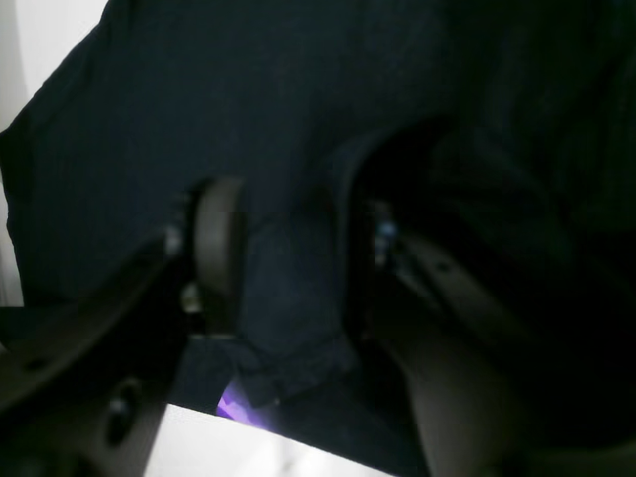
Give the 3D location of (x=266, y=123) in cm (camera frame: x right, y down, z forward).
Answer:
(-2.9, -6.4, 20.0)

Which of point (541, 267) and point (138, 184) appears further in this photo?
point (138, 184)

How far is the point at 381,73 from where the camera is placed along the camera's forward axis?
161 millimetres

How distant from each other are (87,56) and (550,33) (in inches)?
13.67

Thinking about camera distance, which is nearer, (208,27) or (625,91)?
(625,91)

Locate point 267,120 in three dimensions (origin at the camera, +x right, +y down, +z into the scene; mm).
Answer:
(-28, -66, 200)

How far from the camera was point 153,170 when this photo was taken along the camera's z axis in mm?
270

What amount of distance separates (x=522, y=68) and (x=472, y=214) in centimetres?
5.4

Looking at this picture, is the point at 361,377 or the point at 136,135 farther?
the point at 136,135

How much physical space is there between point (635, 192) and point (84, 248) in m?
0.417

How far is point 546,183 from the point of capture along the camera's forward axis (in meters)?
0.132

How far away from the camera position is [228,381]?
22.7 cm

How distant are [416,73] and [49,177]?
0.426 metres

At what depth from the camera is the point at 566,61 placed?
125 millimetres

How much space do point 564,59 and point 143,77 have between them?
0.855 ft

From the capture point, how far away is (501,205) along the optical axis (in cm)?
13.2

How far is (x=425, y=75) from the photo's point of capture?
150 millimetres

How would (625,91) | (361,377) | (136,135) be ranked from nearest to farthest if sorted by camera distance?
(625,91)
(361,377)
(136,135)

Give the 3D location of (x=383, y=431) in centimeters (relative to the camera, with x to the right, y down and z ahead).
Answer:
(3.0, 8.9, 17.0)

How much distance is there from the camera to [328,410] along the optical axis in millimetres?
173

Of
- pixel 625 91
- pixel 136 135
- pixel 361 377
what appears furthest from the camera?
pixel 136 135

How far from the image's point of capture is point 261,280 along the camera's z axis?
18.8 cm

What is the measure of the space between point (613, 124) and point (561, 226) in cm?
3.5
